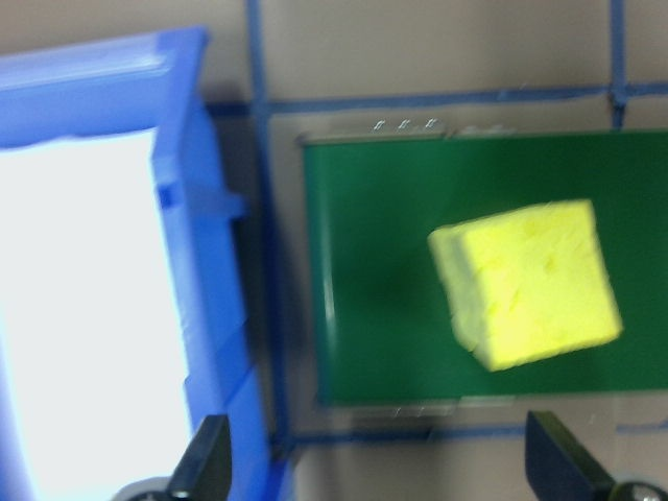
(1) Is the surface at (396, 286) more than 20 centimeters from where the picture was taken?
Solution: Yep
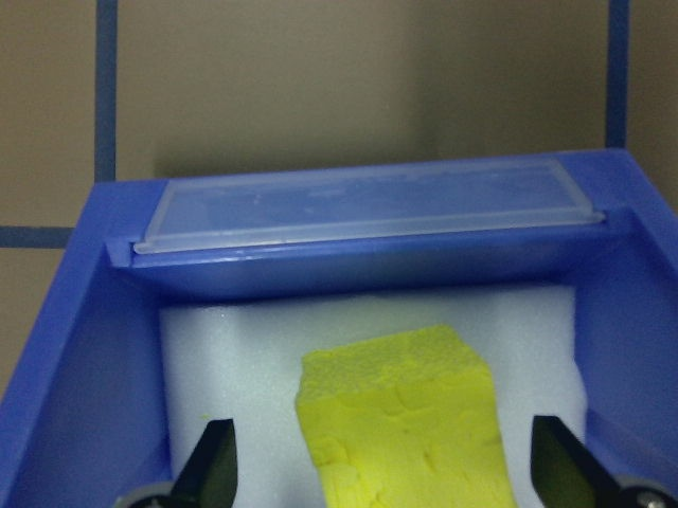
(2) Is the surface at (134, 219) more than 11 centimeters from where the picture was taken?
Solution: Yep
